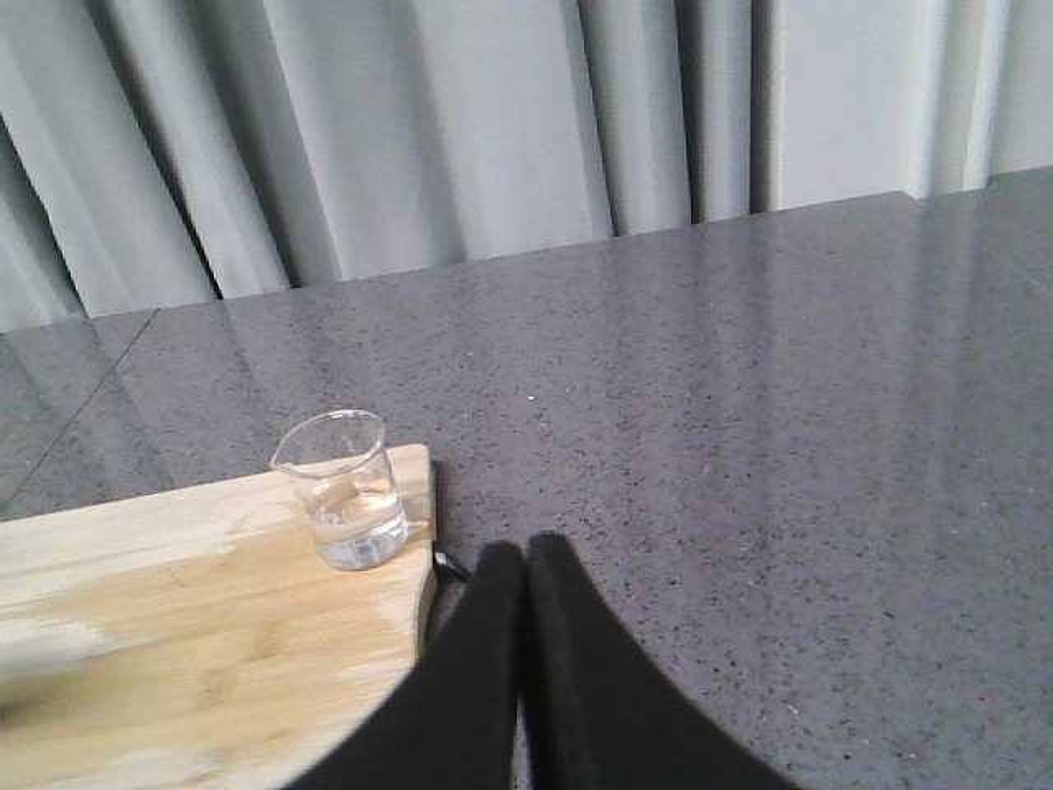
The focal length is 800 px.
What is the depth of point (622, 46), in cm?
65.2
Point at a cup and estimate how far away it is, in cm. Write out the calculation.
Position in the image: (334, 461)
Edges: (319, 414), (357, 568)
Apparent span = √((357 − 319)² + (568 − 414)²) = 159 px
True span ≈ 7.4 cm
Distance from the camera = focal length × true span / apparent span = 800 × 7.4 / 159 = 37.2 cm
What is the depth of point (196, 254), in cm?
73.0
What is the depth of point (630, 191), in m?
0.72
